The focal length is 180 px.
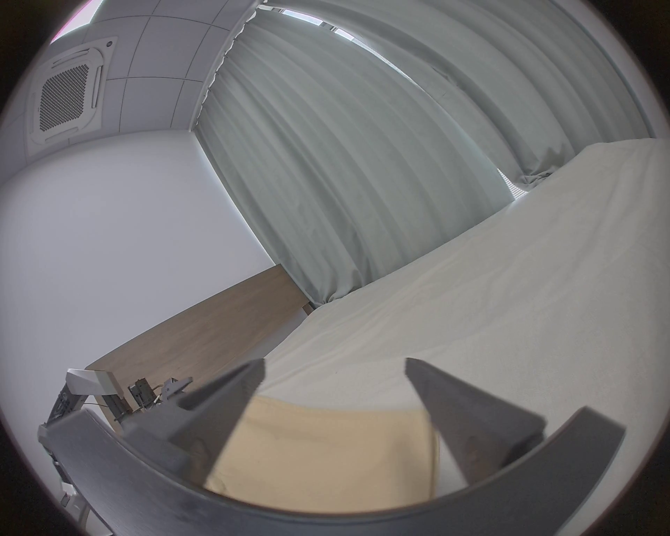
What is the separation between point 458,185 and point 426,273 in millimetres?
471

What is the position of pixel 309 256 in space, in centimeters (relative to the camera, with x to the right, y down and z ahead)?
(-18.5, -9.0, 130.1)

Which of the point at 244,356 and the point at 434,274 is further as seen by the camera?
the point at 244,356

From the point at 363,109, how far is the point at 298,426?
120.8cm

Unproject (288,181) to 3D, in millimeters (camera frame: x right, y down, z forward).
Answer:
(-320, -592, 1142)

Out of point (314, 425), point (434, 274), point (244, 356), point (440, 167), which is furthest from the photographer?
point (244, 356)

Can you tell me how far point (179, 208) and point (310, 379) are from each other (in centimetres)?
157.2

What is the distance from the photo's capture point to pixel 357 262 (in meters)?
1.105

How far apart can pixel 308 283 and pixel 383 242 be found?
66.9 centimetres

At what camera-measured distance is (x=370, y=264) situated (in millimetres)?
1084

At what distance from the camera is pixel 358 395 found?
27.0cm

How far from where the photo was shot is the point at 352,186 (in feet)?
3.082

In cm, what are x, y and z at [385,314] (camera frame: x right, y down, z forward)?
(15.2, 13.6, 52.4)

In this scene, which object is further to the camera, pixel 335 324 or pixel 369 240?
pixel 369 240

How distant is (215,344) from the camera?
0.853m

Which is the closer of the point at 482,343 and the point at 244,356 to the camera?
the point at 482,343

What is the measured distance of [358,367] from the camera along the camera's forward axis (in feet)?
1.155

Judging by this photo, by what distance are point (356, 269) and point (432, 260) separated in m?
0.499

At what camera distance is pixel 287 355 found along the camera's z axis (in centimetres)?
72.2

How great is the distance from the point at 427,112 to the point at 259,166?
116.1cm

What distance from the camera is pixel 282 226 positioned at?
1.305 metres

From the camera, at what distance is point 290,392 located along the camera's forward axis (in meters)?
0.413

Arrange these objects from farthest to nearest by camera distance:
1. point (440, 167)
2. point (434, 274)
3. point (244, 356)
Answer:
point (244, 356), point (440, 167), point (434, 274)
